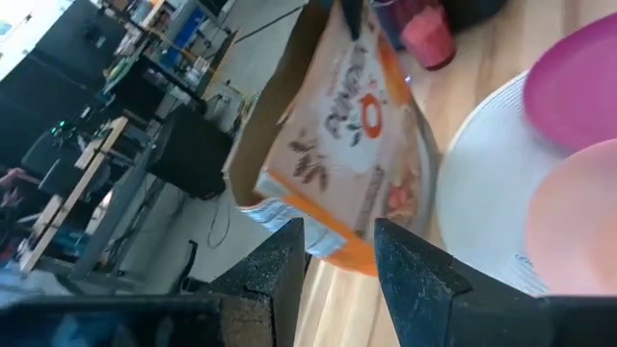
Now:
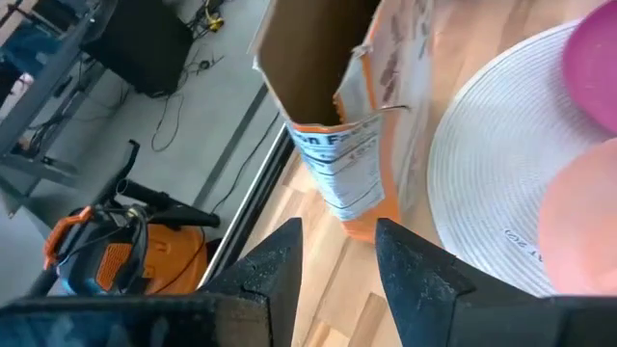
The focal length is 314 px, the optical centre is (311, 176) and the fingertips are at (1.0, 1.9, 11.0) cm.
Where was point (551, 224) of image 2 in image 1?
[541, 236]
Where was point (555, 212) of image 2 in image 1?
[542, 224]
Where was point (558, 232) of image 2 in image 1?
[553, 246]
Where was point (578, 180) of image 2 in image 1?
[555, 191]
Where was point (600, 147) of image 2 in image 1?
[566, 161]
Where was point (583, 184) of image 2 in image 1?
[559, 198]
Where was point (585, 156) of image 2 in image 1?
[555, 170]
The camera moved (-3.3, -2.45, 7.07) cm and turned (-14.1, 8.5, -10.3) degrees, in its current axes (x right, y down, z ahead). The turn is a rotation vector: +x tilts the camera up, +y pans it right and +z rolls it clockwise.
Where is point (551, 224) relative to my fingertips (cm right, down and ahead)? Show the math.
Match in image 1: (541, 236)
Lens distortion: small
Corrected for the turn = (541, 236) rotated by (14.1, -8.5, 10.3) degrees = (465, 188)
Parallax in x = 465 − 551 = -86 px
Pixels from centre = 465 − 311 = 154 px
Depth = (focal length × move right − pixels from centre × move ahead) / parallax = (314 × (-3.3) − 154 × 7.07) / (-86) = (-1036.2 − 1088.78) / (-86) = -2124.98 / (-86) = 24.7 cm
Right of the camera ≈ 19.2 cm
Down from the camera ≈ 3.8 cm
From the fingertips = (right, down, depth) − fingertips = (19.2, 3.8, 24.7) − (1.0, 1.9, 11.0) = (18.2, 1.9, 13.7) cm
Would closing now pinch that exact spot? no
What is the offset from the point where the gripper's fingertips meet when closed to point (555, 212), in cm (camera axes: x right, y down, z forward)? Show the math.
Match in image 1: (542, 224)
Lens distortion: small
Corrected for the turn = (542, 224) rotated by (14.1, -8.5, 10.3) degrees = (469, 178)
Parallax in x = 469 − 555 = -86 px
Pixels from centre = 469 − 311 = 158 px
Depth = (focal length × move right − pixels from centre × move ahead) / parallax = (314 × (-3.3) − 158 × 7.07) / (-86) = (-1036.2 − 1117.06) / (-86) = -2153.26 / (-86) = 25.0 cm
Right of the camera ≈ 19.8 cm
Down from the camera ≈ 2.9 cm
From the fingertips = (right, down, depth) − fingertips = (19.8, 2.9, 25.0) − (1.0, 1.9, 11.0) = (18.8, 1.0, 14.0) cm
Would closing now pinch that exact spot? no
